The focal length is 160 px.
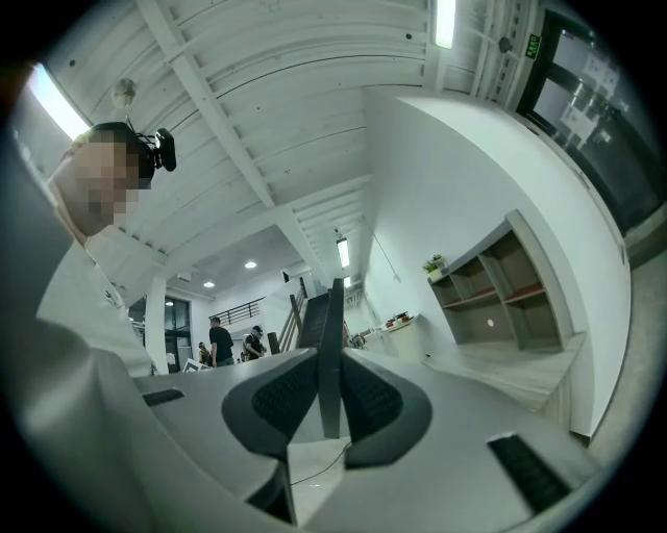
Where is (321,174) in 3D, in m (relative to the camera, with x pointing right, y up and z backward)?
(-0.155, 1.071, -1.680)

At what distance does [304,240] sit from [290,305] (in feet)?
10.201

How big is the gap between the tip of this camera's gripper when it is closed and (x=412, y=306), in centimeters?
222.4

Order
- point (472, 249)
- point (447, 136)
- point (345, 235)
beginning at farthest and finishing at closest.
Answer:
point (345, 235) > point (472, 249) > point (447, 136)

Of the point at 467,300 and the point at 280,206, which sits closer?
the point at 467,300

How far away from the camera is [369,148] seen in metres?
1.463

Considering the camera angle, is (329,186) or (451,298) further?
(329,186)

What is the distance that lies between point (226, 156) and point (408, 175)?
5.275 feet

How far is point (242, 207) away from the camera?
1.666 m

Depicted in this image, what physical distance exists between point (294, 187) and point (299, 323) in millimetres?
4092

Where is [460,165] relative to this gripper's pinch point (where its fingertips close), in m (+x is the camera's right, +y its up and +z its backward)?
(0.680, 0.596, -0.516)

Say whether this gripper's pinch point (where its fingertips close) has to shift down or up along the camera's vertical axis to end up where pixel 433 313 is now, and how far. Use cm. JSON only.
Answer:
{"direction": "down", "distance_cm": 46.5}

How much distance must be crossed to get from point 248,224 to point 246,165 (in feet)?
2.278

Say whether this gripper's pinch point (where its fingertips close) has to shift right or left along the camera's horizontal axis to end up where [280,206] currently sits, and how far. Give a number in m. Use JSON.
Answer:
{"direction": "left", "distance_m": 0.594}

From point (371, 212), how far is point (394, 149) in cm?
116.4

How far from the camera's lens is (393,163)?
47.73 inches

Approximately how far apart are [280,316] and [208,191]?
3329mm

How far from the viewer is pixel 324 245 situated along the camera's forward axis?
3.078m

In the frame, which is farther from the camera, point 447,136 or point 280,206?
point 280,206

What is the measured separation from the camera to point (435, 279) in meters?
1.117

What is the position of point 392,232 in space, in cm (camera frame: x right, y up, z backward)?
(70.0, 40.4, -182.4)

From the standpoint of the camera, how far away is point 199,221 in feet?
5.039

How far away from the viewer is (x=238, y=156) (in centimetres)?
103.2

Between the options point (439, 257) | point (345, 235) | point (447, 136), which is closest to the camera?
point (447, 136)

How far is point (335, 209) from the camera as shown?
230.3 cm

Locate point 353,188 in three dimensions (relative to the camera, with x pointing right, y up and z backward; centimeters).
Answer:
(26.4, 107.1, -204.6)

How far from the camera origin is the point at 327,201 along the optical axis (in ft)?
6.876
